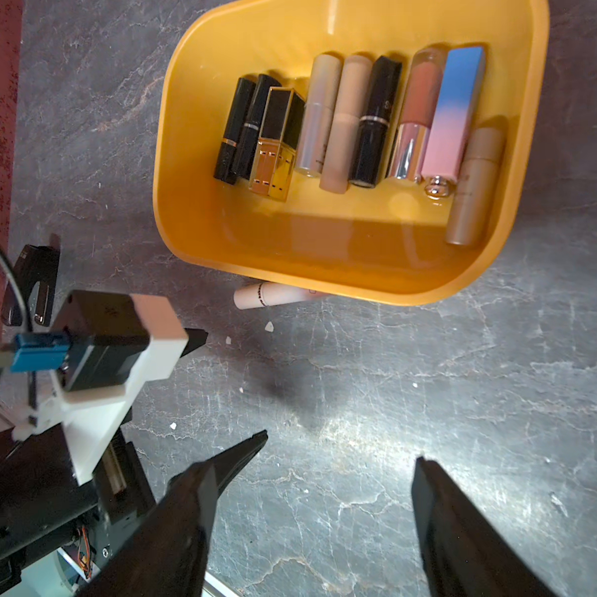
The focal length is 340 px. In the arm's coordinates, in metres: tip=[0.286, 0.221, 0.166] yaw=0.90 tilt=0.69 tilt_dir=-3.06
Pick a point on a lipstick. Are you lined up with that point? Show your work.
Lipstick: pixel (460, 88)
Where the gripper would land, going straight down: (424, 375)
Gap right in the picture ≈ 0.026 m
Gap up in the picture ≈ 0.166 m
Picture right, in the arm's axes = (cos(yaw), sin(yaw)) = (cos(0.90), sin(0.90)) = (0.622, 0.783)
Picture up, in the arm's axes = (-sin(yaw), cos(yaw)) = (-0.783, 0.622)
Move = gap right × picture right + gap up × picture up = 0.026 × (0.622, 0.783) + 0.166 × (-0.783, 0.622) = (-0.114, 0.124) m
New position = tip + move = (0.286, 0.221) + (-0.114, 0.124) = (0.172, 0.345) m
Length of the move = √((-0.114)² + 0.124²) = 0.168 m
Lined up (within 0.02 m)? 0.168 ≥ 0.02, so no
